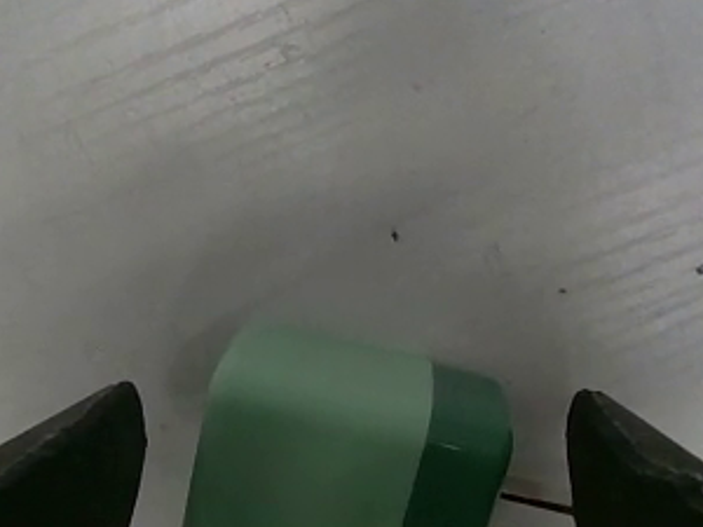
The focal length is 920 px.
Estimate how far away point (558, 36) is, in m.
0.14
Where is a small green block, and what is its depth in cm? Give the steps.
Location: (352, 462)
Edges: (200, 449), (488, 521)
Size in the image = √((488 - 200)² + (521 - 449)²) = 297 px
Physical size ≈ 4.3 cm
Distance from the camera = focal length × physical size / size in the image = 920 × 4.3 / 297 = 13.3 cm
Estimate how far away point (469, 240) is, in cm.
14.9
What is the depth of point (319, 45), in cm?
14.0
